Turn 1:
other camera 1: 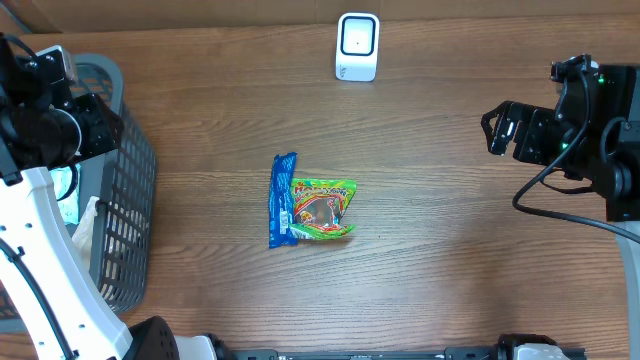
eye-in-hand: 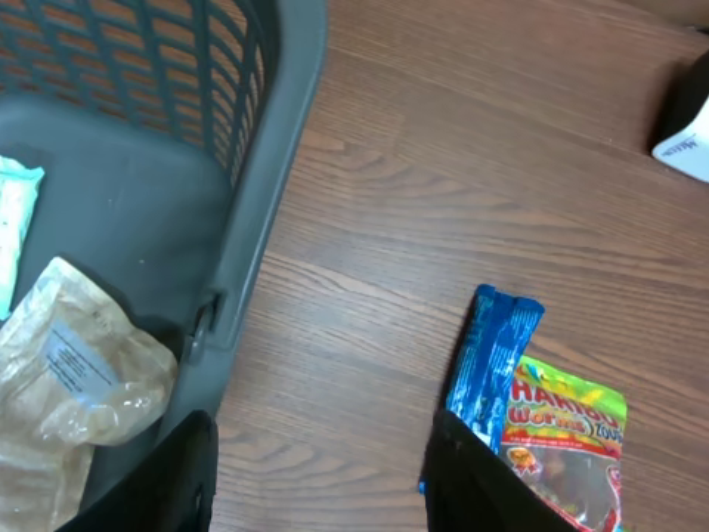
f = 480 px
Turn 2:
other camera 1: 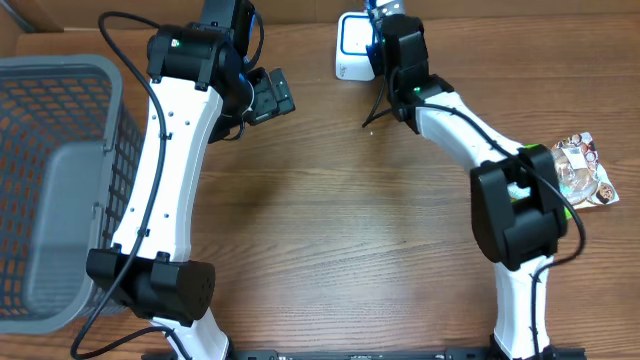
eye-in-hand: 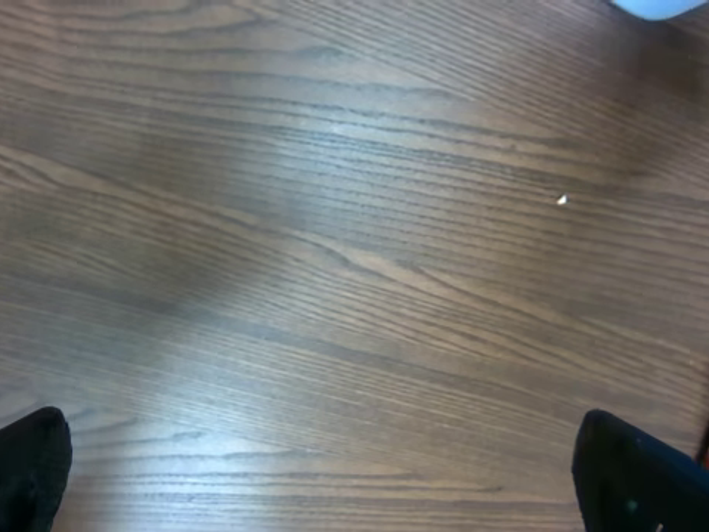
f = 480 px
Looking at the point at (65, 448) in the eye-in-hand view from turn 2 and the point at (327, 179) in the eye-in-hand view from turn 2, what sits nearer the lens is the point at (65, 448) in the eye-in-hand view from turn 2.
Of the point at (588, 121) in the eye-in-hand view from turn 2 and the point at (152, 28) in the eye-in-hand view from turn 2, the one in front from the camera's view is the point at (152, 28) in the eye-in-hand view from turn 2.
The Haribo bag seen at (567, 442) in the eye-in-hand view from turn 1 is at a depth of 42.5 cm.
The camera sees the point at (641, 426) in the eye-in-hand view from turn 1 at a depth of 50.1 cm.
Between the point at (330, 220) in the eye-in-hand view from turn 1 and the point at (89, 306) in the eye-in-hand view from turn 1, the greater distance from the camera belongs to the point at (330, 220) in the eye-in-hand view from turn 1.
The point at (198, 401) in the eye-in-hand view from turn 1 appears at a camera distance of 15.8 cm.
